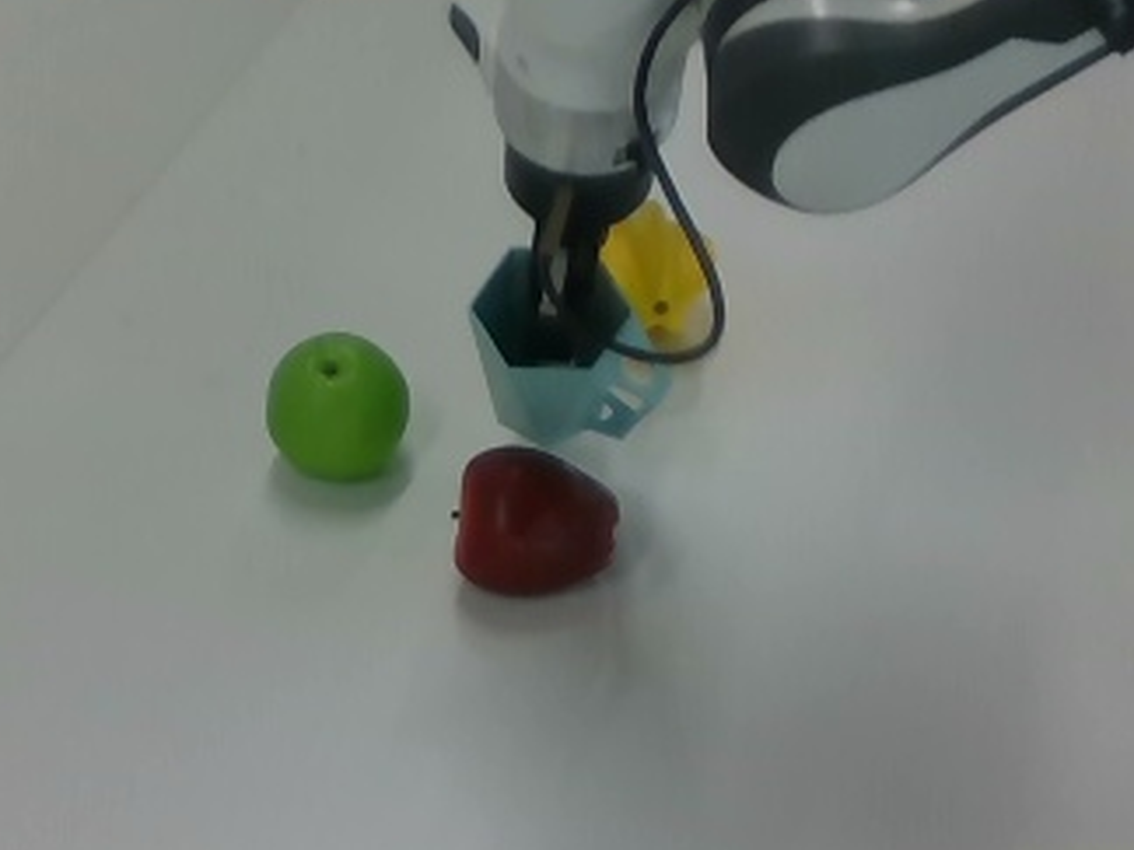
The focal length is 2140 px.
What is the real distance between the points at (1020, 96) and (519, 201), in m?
0.264
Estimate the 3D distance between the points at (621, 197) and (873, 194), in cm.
17.3
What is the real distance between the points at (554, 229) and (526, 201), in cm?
2.0
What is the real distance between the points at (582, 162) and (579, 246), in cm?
7.6
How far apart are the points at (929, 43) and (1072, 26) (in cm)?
5.4
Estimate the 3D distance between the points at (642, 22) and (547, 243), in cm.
16.9
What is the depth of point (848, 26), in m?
0.837
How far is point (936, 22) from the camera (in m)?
0.826
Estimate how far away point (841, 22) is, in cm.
83.8
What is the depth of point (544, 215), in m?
1.033
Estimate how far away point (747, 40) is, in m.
0.861
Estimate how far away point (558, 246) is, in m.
1.049
